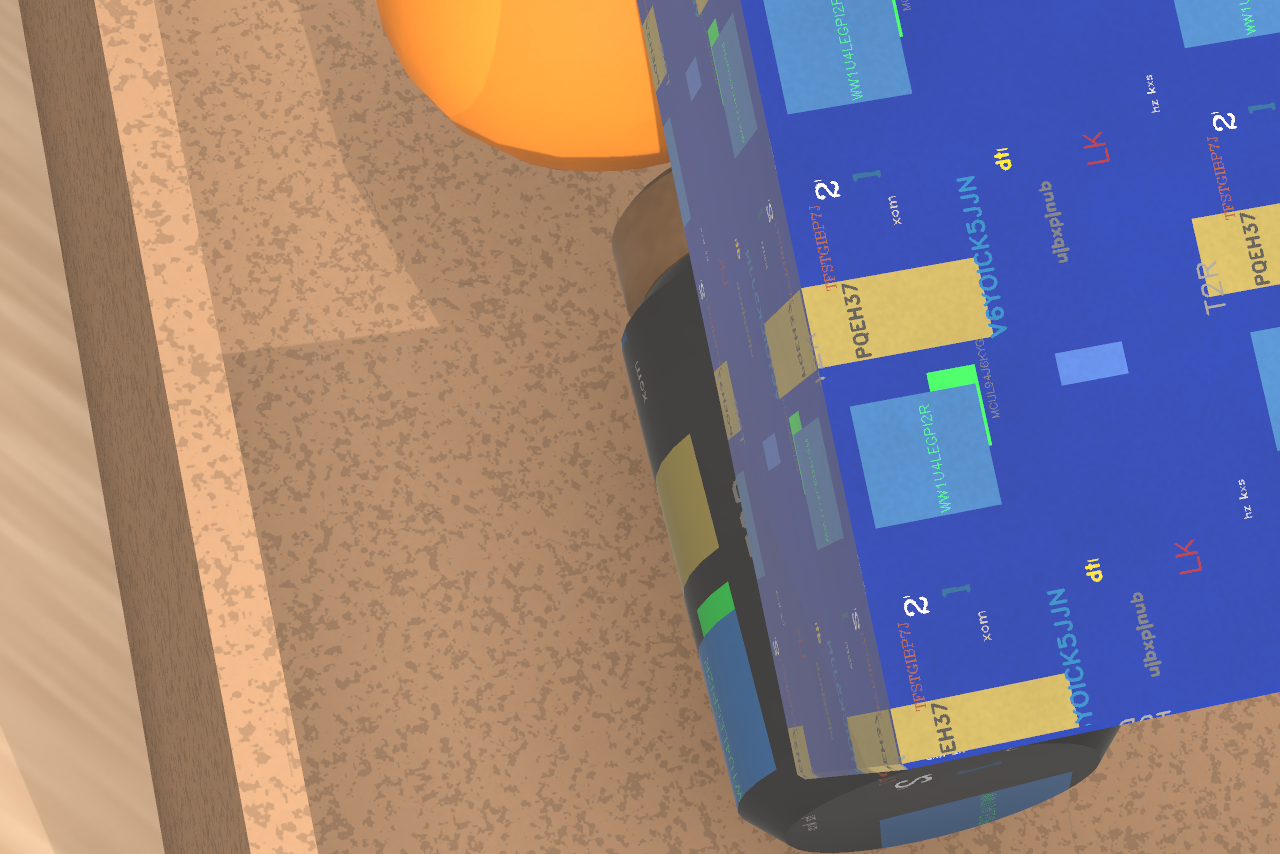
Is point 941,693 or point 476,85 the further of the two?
point 476,85

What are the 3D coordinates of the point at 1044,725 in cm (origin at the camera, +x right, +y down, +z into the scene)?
(4.8, 3.5, 33.1)

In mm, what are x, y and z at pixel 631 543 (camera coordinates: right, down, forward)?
(-1, 19, 470)

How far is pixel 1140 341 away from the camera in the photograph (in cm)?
34.0

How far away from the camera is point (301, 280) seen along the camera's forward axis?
47.8cm

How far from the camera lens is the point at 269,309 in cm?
47.5

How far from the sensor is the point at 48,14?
0.433 metres

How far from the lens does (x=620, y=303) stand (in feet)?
1.601

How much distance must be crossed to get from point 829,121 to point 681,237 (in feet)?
0.343

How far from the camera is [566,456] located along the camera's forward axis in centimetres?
47.4

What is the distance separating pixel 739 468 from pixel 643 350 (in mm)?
58

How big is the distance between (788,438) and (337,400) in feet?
0.439

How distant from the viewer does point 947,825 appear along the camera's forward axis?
445mm

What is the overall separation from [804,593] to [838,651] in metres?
0.015

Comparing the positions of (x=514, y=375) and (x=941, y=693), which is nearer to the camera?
(x=941, y=693)

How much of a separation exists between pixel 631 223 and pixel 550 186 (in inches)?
1.85

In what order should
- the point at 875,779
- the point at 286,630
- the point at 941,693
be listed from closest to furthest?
1. the point at 941,693
2. the point at 875,779
3. the point at 286,630

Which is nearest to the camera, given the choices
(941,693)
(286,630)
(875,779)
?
(941,693)

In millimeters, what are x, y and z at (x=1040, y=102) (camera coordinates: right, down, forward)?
(49, -39, 342)

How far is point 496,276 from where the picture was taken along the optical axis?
0.486 metres

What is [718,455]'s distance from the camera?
1.400ft

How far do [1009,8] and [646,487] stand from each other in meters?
0.151
